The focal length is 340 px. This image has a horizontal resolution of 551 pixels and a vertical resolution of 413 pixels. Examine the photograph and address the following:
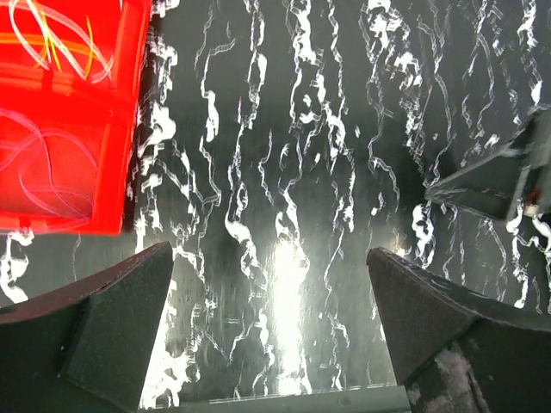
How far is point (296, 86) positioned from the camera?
1.273 ft

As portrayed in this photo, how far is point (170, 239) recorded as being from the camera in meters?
0.349

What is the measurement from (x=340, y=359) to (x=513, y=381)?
33.6 cm

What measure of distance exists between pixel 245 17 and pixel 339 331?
37.3cm

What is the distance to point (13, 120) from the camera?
32.8cm

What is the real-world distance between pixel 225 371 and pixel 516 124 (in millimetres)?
470

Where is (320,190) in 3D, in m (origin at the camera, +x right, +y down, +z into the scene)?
(0.050, -0.022, 0.382)

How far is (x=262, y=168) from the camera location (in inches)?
14.66

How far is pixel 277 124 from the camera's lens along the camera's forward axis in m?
0.380

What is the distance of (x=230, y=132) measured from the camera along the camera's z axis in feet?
1.213

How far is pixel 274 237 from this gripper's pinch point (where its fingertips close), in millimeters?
219

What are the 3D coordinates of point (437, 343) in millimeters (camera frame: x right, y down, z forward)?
(42, 35, 87)

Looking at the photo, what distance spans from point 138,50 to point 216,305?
26.8 centimetres

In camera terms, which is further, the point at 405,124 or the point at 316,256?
the point at 405,124

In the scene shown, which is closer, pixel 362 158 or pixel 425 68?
pixel 362 158

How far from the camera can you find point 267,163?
0.374 meters

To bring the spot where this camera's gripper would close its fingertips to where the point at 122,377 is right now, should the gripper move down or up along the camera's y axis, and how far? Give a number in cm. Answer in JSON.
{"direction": "down", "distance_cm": 3.2}

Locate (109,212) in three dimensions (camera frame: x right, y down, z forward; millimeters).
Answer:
(-152, 3, 304)

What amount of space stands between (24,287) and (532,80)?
2.136ft

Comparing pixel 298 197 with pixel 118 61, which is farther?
pixel 298 197

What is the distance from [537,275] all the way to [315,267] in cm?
29.3

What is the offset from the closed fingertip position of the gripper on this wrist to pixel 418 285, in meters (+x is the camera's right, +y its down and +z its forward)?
(0.044, 0.003, -0.051)

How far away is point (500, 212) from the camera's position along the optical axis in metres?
0.301

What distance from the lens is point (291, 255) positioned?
1.211 ft

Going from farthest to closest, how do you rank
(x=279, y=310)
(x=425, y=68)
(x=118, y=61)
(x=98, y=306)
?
(x=425, y=68)
(x=279, y=310)
(x=118, y=61)
(x=98, y=306)

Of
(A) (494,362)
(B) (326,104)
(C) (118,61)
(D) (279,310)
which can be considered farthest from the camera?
(B) (326,104)

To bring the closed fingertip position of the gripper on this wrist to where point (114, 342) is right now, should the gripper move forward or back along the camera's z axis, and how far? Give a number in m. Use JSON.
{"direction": "back", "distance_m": 0.054}
